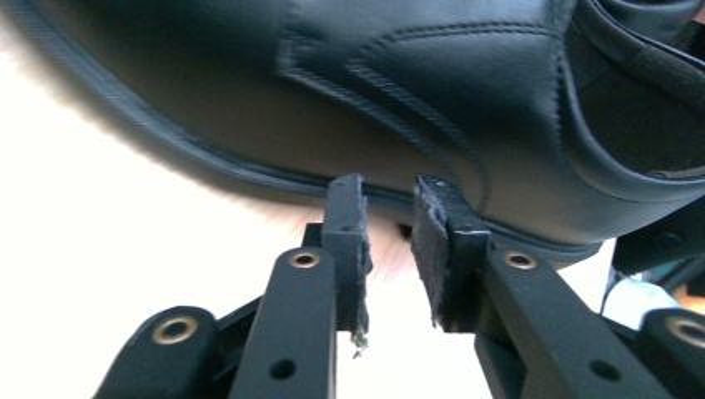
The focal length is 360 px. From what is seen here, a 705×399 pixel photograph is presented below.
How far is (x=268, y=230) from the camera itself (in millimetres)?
140

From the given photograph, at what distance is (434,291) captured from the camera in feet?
0.284

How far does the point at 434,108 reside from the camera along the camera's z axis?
0.107 m

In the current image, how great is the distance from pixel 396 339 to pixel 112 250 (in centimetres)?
10.7

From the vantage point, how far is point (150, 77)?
115 mm

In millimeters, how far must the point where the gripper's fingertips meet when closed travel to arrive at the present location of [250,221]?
57

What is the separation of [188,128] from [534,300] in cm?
11.8

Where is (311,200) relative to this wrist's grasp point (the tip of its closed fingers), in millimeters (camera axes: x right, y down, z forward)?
(-26, -2, 30)

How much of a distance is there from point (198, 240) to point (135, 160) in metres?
0.038

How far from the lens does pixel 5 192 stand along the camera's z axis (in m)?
0.112

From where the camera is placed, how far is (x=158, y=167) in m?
0.133

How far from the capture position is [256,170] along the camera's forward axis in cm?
13.4

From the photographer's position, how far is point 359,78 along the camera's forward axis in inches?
4.04

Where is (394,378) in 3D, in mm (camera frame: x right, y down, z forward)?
(16, 69, 138)

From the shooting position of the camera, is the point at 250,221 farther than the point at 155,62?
Yes

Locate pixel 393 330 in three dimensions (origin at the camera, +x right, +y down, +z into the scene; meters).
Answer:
(0.016, 0.052, 0.145)

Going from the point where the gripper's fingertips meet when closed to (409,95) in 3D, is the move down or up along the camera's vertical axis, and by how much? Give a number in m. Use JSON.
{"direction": "up", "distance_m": 0.032}

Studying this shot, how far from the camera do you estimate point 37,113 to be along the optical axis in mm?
124

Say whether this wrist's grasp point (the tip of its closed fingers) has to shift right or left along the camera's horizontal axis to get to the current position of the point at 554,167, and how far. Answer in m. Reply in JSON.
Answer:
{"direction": "right", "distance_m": 0.055}

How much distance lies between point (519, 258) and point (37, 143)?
0.496 ft

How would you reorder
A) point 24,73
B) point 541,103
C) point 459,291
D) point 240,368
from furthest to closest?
1. point 24,73
2. point 541,103
3. point 459,291
4. point 240,368

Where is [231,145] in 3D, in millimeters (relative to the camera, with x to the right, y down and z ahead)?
(-43, -19, 128)

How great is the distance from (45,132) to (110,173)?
0.082 feet

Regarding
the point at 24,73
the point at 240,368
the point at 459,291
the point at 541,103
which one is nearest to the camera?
the point at 240,368

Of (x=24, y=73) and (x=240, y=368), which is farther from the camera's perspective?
(x=24, y=73)

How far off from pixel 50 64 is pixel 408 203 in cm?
14.0

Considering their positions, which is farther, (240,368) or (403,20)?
(403,20)
